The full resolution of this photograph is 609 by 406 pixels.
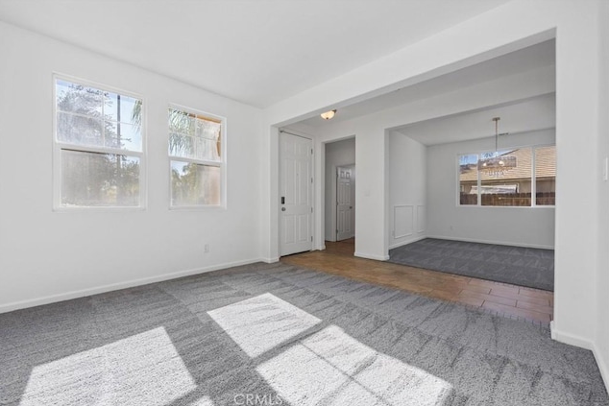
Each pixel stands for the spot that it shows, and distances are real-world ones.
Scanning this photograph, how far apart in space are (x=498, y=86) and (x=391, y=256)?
3084mm

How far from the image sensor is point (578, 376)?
5.05 feet

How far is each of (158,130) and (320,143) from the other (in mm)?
3210

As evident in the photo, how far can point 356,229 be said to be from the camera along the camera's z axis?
16.7 feet

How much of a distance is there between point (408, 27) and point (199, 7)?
6.18 ft

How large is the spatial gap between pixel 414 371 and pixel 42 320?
3.03 meters

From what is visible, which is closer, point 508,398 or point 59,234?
point 508,398

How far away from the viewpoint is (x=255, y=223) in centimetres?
448

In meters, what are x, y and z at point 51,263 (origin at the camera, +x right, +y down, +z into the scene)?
(-2.56, 0.61, 2.60)

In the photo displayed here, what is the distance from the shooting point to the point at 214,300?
2.72 meters

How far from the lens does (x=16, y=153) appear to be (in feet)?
7.94

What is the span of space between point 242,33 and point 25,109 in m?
2.20

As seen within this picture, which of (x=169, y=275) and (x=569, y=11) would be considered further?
(x=169, y=275)

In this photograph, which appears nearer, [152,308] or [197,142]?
[152,308]

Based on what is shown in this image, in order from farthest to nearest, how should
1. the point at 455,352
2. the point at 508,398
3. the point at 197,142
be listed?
the point at 197,142 → the point at 455,352 → the point at 508,398

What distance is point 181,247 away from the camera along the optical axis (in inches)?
139

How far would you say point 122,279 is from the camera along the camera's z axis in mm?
3039

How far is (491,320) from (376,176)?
116 inches

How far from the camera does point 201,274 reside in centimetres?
363

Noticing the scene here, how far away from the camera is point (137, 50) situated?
2.79 metres

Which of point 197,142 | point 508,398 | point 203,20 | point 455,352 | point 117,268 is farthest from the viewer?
point 197,142

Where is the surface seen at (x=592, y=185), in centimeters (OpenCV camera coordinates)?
(201, -12, 180)

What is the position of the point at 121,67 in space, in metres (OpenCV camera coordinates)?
(-2.16, -1.60, 3.04)
